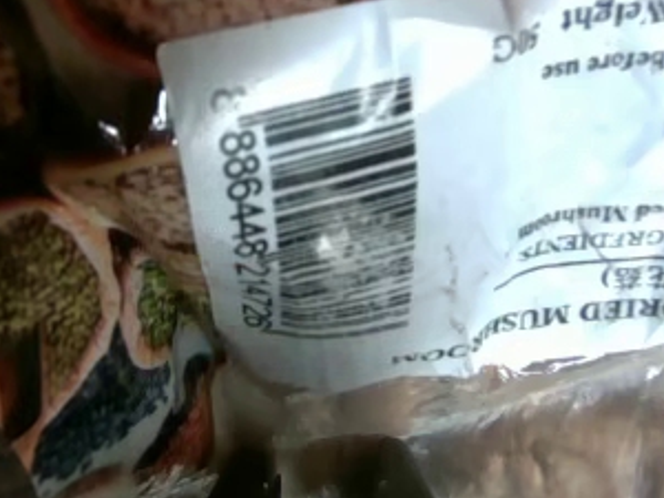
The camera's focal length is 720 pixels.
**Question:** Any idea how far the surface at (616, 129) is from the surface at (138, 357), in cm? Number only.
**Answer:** 5.6

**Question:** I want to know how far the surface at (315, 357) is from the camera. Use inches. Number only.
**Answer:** 3.4

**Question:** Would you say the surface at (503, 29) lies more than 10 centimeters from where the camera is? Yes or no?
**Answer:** no

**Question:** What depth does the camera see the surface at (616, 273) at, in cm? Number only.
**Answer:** 8.6

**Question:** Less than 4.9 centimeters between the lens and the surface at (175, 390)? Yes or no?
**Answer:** no

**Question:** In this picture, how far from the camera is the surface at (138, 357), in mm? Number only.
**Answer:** 78

